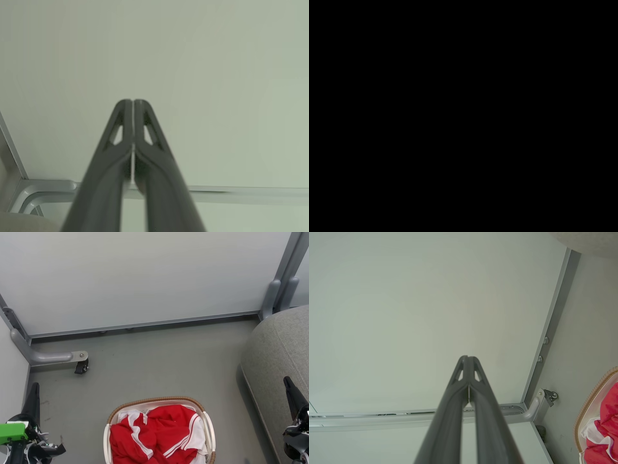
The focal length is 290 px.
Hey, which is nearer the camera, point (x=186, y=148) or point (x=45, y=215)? point (x=186, y=148)
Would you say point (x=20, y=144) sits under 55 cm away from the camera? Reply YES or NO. NO
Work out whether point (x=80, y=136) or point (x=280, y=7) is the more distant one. point (x=80, y=136)
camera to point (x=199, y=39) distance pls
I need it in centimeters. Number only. 58.1
